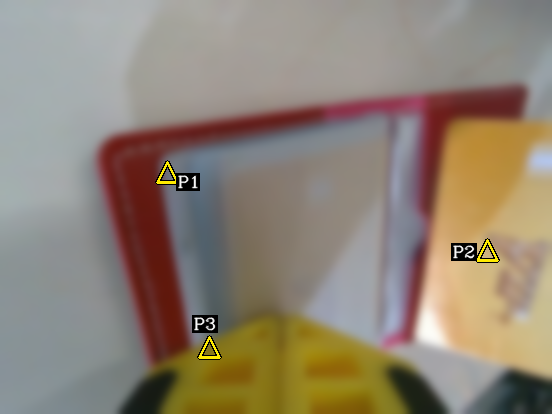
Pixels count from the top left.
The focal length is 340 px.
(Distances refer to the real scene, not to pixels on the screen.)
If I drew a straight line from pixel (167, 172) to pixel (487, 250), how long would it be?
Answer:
Around 0.104 metres
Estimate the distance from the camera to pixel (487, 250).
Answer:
Around 0.112 metres
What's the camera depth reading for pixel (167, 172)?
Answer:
Around 0.072 metres
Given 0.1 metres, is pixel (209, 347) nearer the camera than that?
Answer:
Yes
